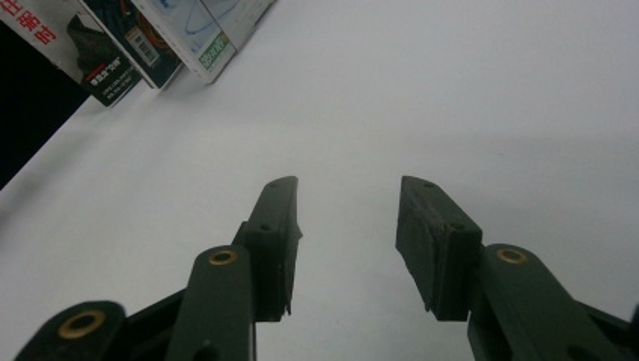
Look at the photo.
Q: The spot at (x=293, y=205) is how far from the camera?
A: Roughly 0.091 m from the viewpoint.
Q: What's the camera depth reading for the spot at (x=294, y=157)?
A: Roughly 0.227 m.
Q: I need to know which is nearer the camera, the spot at (x=68, y=288) or the spot at (x=464, y=78).
A: The spot at (x=464, y=78) is nearer the lens.
Q: How far from the camera would you say the spot at (x=577, y=208) is?
A: Estimated at 0.133 m.
Q: Estimate, in the real 3D scene, the distance from the spot at (x=92, y=283) to the spot at (x=464, y=78).
A: Best guess: 0.299 m.
Q: Which of the spot at (x=92, y=283) or the spot at (x=59, y=230) is the shorter distance from the camera?
A: The spot at (x=92, y=283) is closer.
Q: how far the spot at (x=59, y=230) from the spot at (x=577, y=208)
A: I get 0.402 m.
